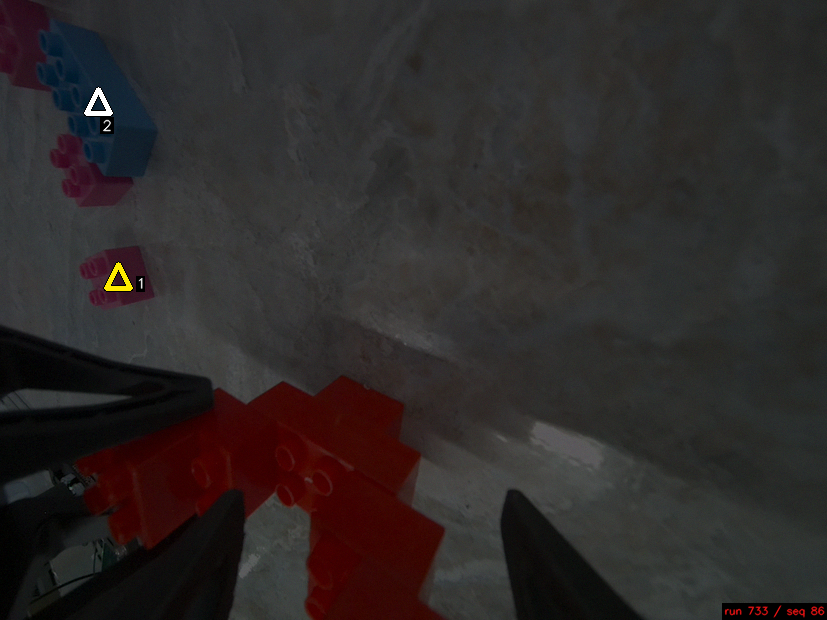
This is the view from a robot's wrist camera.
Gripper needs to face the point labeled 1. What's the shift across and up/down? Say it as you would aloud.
Left sixteen centimetres / up one centimetre
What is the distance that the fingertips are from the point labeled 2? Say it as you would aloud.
Twenty-one centimetres
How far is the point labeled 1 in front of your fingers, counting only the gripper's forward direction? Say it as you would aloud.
Thirteen centimetres
